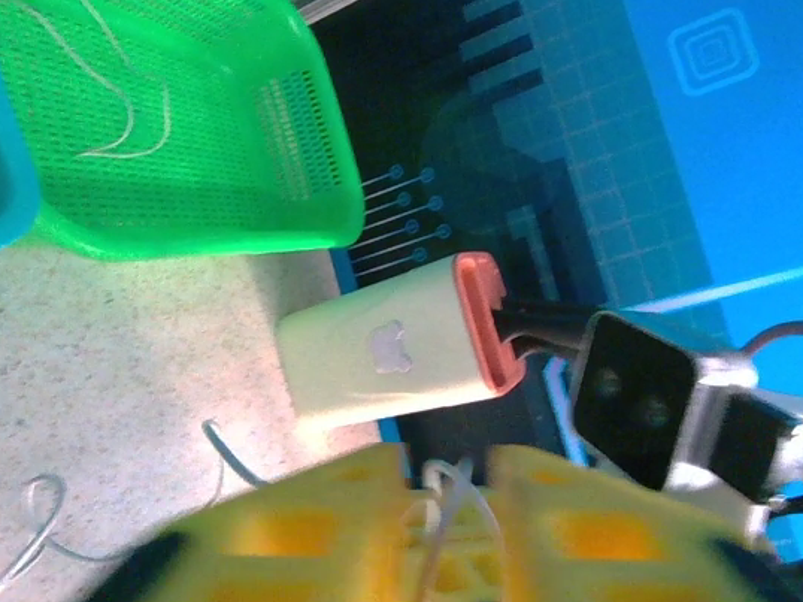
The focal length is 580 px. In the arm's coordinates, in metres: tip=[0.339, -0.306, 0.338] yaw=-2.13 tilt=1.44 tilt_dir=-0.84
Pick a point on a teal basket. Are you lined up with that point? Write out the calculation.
Teal basket: pixel (0, 184)
Spot straight below the gripper: left of the image
Gap right in the image ≈ -0.028 m (measured in the arm's xy plane; from this camera angle, the point appears right of the landing spot)
Gap up in the image ≈ 0.168 m
Image right, in the arm's axes = (cos(yaw), sin(yaw)) = (cos(-2.13), sin(-2.13)) = (-0.531, -0.848)
Image up, in the arm's axes = (-sin(yaw), cos(yaw)) = (0.848, -0.531)
Move = gap right × image right + gap up × image up = -0.028 × (-0.531, -0.848) + 0.168 × (0.848, -0.531) = (0.157, -0.065) m
New position = tip + move = (0.339, -0.306) + (0.157, -0.065) = (0.496, -0.371) m
Distance to move = √(0.157² + (-0.065)²) = 0.170 m
Lined up (within 0.02 m)? 0.170 ≥ 0.02, so no
